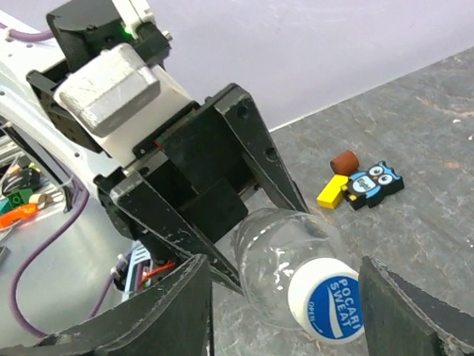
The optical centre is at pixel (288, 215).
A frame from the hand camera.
(1) What are the camera-frame x, y, z coordinates of the bottle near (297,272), in centimetres? The axes are x right, y down, z forward.
Solution: (0.4, 2.4, 16.9)
(2) Assuming the axes x right, y down, z forward, what is the location of the owl sticker in centimetres relative to the camera?
Solution: (11.1, -4.0, 50.6)
